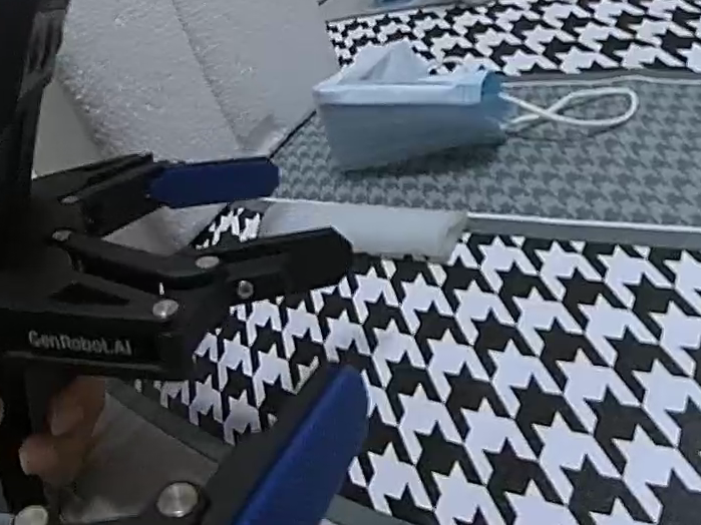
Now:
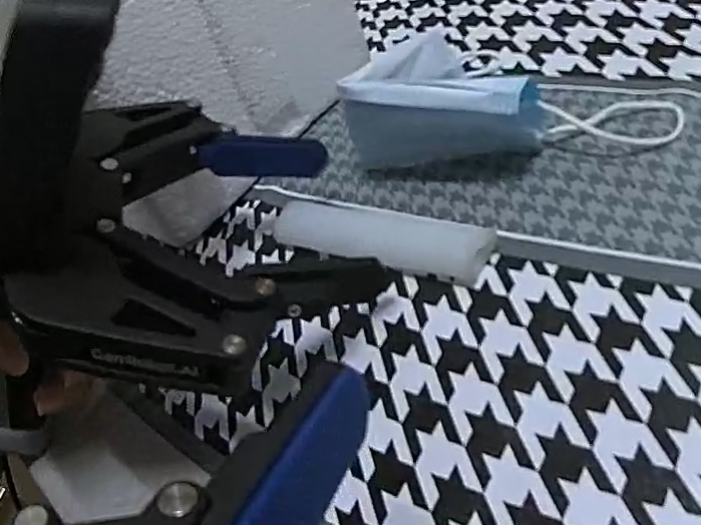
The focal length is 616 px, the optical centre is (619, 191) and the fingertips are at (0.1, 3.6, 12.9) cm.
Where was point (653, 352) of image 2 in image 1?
[616, 304]
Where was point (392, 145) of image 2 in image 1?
[367, 145]
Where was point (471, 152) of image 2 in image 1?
[441, 147]
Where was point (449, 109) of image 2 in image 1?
[417, 104]
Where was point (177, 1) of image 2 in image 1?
[165, 24]
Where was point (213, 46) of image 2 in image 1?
[198, 66]
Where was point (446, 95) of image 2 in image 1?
[414, 91]
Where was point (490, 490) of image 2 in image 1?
[470, 440]
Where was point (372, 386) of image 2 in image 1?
[357, 360]
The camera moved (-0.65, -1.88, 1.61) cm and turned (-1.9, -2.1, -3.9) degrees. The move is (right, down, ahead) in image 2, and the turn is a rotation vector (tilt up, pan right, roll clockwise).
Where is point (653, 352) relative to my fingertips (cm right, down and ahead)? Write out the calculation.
Match in image 1: (616, 304)
Lens distortion: small
With the camera's turn undone = (616, 304) rotated by (1.9, 2.1, 3.9) degrees = (632, 283)
Disparity in y = 283 - 352 = -69 px
Pixels from centre = 283 - 191 = 92 px
Depth = (focal length * move down - pixels from centre * move ahead) / disparity = (616 * (-1.88) - 92 * 1.61) / (-69) = (-1158.08 - 148.12) / (-69) = -1306.2 / (-69) = 18.9 cm
Right of the camera = (x - centre x) * depth / focal length = (653 - 619) * 18.9 / 616 = 1.0 cm
Down from the camera = (y - centre y) * depth / focal length = (352 - 191) * 18.9 / 616 = 4.9 cm
Offset = (right, down, depth) - fingertips = (1.0, 4.9, 18.9) - (0.1, 3.6, 12.9) = (0.9, 1.3, 6.0) cm
Between the fingers? no
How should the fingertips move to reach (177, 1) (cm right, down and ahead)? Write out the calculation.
Match in image 1: (165, 24)
Lens distortion: too large to triangulate
Depth by eye: about 22.4 cm
Right of the camera: about -20.8 cm
Down from the camera: about -8.9 cm
Offset = (right, down, depth) - fingertips = (-20.8, -8.9, 22.4) - (0.1, 3.6, 12.9) = (-20.9, -12.5, 9.5) cm
Between the fingers? no
